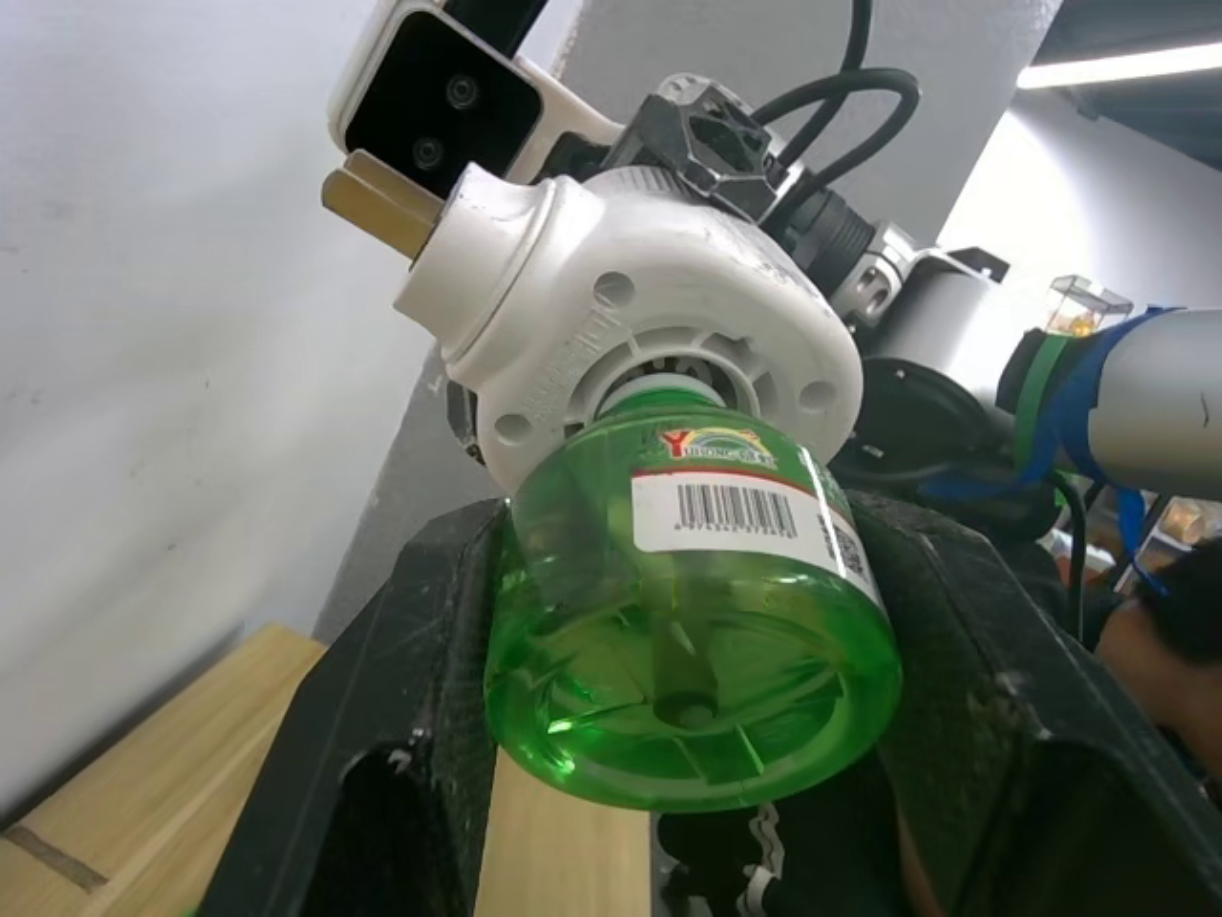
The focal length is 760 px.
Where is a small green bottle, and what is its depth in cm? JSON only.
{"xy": [694, 658], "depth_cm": 7.2}
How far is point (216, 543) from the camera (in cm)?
48.3
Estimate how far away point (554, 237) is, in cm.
10.3
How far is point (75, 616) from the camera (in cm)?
38.1
